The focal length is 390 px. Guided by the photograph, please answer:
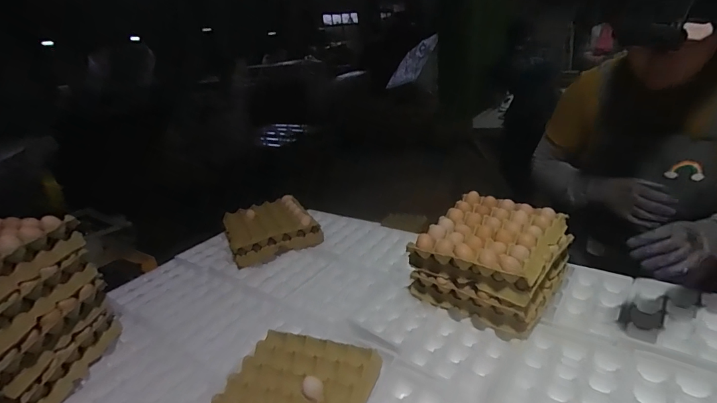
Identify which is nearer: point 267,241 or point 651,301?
point 651,301

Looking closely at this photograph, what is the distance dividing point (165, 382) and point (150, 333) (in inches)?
8.21

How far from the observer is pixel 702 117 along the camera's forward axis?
2.615ft

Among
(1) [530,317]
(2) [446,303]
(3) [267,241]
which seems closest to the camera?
(1) [530,317]

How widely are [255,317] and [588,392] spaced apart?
0.764 m

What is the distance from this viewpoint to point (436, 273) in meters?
0.918

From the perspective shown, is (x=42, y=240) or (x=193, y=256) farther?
(x=193, y=256)

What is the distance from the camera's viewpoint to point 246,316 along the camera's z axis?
105.8 cm

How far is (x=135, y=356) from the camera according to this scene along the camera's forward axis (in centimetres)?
96.6

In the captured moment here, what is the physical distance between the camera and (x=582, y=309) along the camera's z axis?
88.5 centimetres

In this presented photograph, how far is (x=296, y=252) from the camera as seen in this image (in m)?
1.301

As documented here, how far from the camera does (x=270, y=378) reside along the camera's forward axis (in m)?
0.770

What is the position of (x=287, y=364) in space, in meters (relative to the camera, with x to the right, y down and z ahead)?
(-0.144, 0.331, 0.800)

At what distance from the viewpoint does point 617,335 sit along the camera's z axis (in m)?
0.806

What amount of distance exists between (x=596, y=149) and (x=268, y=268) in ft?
3.134

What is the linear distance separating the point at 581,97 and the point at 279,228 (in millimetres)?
942

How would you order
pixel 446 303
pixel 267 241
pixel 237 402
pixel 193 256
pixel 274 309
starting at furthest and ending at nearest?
1. pixel 193 256
2. pixel 267 241
3. pixel 274 309
4. pixel 446 303
5. pixel 237 402

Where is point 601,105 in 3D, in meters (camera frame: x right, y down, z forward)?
(0.550, -0.217, 0.891)

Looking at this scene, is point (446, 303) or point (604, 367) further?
point (446, 303)

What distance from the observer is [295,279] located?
45.88 inches

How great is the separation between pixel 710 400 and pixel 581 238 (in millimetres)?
432

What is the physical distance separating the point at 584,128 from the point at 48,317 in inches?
50.50

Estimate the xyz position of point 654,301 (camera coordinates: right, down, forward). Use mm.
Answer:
(661, 224, 879)
